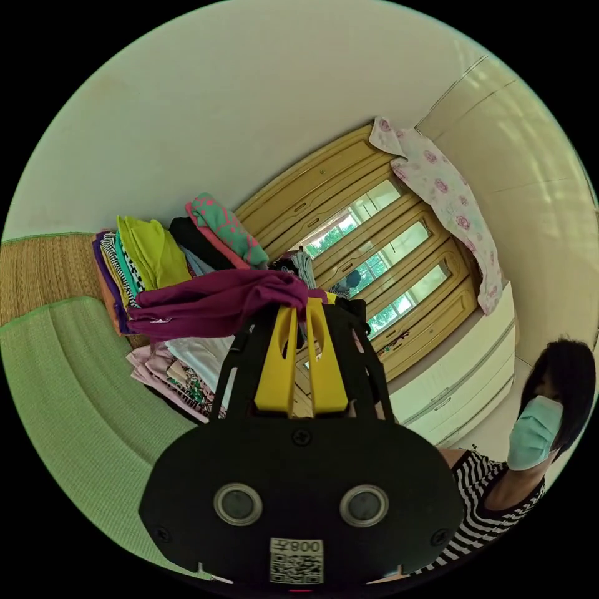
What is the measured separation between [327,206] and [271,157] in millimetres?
419

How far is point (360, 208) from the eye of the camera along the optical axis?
959 mm

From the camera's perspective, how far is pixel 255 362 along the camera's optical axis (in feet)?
0.256

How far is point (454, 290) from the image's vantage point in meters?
1.023

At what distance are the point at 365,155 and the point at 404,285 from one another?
90.3 centimetres

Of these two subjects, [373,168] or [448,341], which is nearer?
[373,168]

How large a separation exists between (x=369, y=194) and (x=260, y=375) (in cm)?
121.0

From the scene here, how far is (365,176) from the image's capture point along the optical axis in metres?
0.886

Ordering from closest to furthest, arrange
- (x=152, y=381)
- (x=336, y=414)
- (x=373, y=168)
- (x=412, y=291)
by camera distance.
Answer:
(x=336, y=414), (x=152, y=381), (x=373, y=168), (x=412, y=291)

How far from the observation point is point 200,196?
53.0 centimetres

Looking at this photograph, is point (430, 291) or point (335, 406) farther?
point (430, 291)

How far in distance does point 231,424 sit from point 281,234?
1.026m

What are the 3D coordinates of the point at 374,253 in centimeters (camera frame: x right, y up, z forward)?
(44.7, 32.6, 101.9)

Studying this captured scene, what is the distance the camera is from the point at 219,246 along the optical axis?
59.9 cm

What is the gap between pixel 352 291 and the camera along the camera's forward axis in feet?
3.537

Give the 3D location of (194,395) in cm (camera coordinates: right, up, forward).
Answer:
(-25.5, -21.2, 33.7)

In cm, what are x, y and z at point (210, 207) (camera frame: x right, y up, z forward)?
(-35.1, 37.2, 55.6)

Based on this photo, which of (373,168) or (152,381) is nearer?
(152,381)

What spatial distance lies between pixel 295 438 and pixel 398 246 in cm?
122.5

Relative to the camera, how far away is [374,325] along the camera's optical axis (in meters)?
1.113

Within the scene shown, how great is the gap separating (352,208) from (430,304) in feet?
2.798

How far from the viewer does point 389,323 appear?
1.115 meters

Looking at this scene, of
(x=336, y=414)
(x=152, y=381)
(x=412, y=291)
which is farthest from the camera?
(x=412, y=291)
